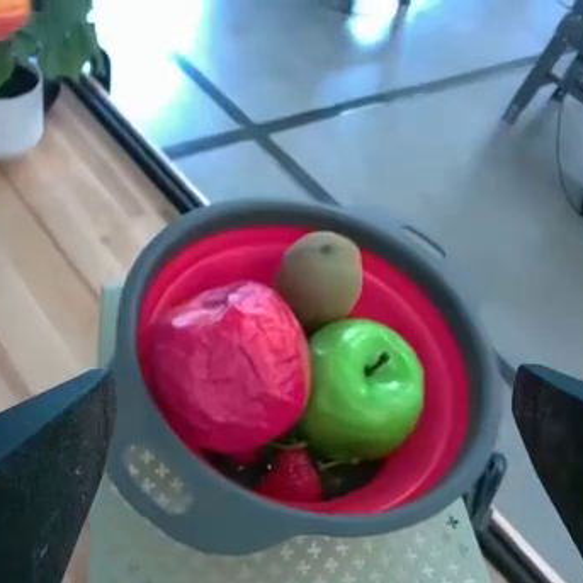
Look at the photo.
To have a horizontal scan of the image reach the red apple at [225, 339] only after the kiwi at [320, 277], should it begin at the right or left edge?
right
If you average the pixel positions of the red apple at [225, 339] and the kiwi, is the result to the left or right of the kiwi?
left
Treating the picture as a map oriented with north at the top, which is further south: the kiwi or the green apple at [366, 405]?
the green apple
